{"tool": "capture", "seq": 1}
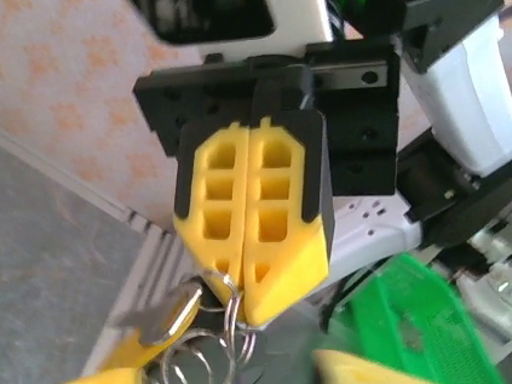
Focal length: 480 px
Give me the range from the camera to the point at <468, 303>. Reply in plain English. It's about 129.4 centimeters away.
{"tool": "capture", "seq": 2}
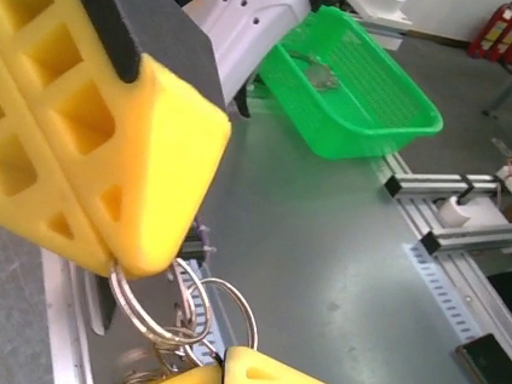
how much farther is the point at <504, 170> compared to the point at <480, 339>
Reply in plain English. Estimated 28.2 centimeters.
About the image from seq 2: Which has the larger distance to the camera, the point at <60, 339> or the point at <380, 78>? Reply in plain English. The point at <380, 78> is more distant.
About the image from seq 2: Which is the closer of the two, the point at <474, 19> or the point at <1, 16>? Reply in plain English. Looks like the point at <1, 16>.
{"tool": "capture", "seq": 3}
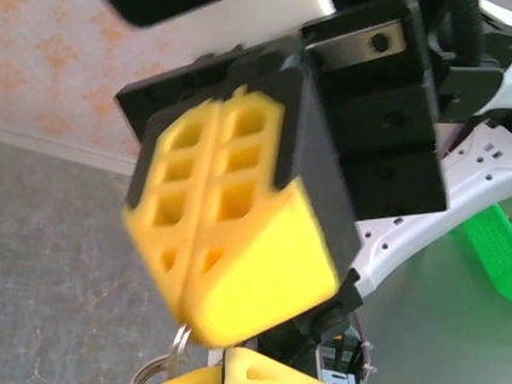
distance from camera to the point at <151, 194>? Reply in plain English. Around 12.4 centimeters.
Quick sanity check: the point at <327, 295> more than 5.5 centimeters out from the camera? yes
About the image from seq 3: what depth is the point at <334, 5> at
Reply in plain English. Depth: 21.2 centimeters.
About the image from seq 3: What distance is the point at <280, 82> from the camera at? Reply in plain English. The point at <280, 82> sits about 12.8 centimeters away.
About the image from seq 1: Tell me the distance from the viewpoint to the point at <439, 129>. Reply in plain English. I'd say 37.9 centimeters.
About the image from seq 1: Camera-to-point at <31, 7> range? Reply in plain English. It's 66.2 centimeters away.
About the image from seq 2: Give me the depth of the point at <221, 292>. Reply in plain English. Around 54.2 centimeters.
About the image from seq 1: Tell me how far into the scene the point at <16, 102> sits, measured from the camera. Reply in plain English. Its depth is about 72.9 centimeters.
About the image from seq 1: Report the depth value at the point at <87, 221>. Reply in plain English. It's roughly 64.6 centimeters from the lens.
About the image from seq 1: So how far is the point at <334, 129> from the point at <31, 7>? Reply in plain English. Approximately 63.2 centimeters.
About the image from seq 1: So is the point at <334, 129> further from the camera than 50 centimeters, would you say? no
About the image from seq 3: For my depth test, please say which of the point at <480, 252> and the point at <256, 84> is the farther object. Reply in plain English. The point at <480, 252> is more distant.
